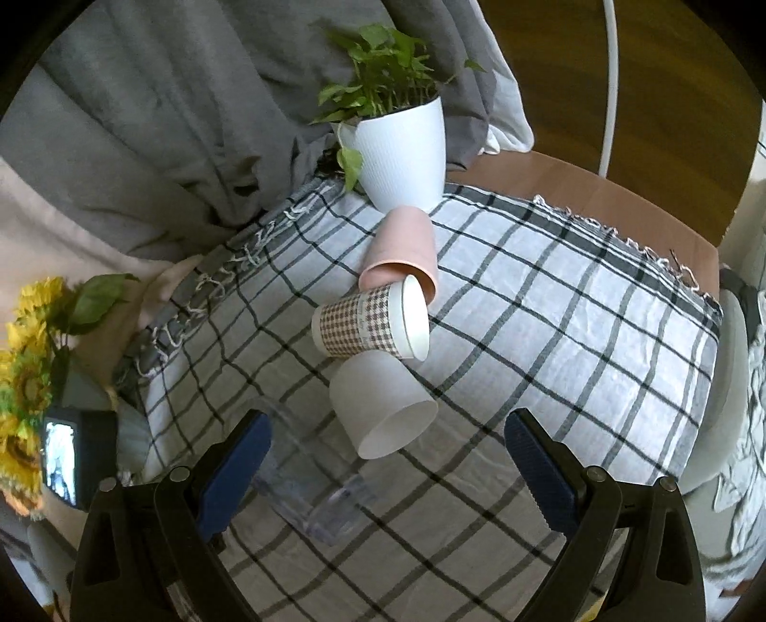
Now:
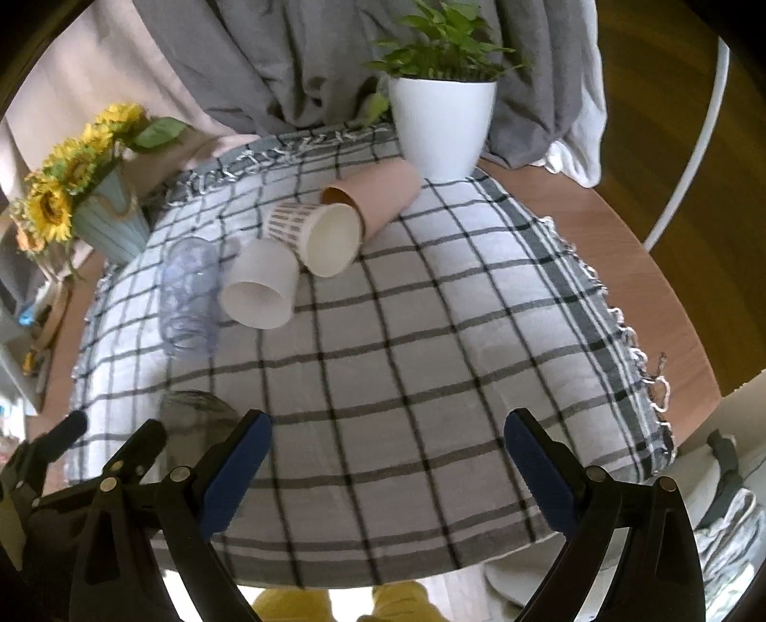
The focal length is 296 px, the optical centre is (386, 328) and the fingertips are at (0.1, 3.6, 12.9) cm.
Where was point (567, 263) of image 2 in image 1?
[578, 227]
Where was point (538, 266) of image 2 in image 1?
[564, 241]
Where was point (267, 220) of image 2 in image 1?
[317, 335]
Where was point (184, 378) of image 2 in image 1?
[350, 550]
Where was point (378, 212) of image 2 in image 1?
[431, 265]
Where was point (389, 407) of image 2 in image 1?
[572, 423]
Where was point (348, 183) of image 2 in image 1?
[386, 252]
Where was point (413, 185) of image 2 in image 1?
[428, 224]
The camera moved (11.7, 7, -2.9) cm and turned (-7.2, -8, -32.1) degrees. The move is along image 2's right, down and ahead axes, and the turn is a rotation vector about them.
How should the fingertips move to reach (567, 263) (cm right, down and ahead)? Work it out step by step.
In image 1: (578, 227)
Lens distortion: too large to triangulate
Depth ~ 27.7 cm
Right of the camera ~ 19.9 cm
Down from the camera ~ -7.2 cm
From the fingertips = (right, down, depth) - fingertips = (19.9, -7.2, 27.7) - (0.1, 3.6, 12.9) = (19.8, -10.8, 14.8) cm
Between the fingers? no
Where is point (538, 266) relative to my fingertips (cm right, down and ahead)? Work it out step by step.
In image 1: (564, 241)
Lens distortion: too large to triangulate
Depth ~ 28.1 cm
Right of the camera ~ 16.2 cm
Down from the camera ~ -6.7 cm
From the fingertips = (right, down, depth) - fingertips = (16.2, -6.7, 28.1) - (0.1, 3.6, 12.9) = (16.1, -10.3, 15.2) cm
Between the fingers? no
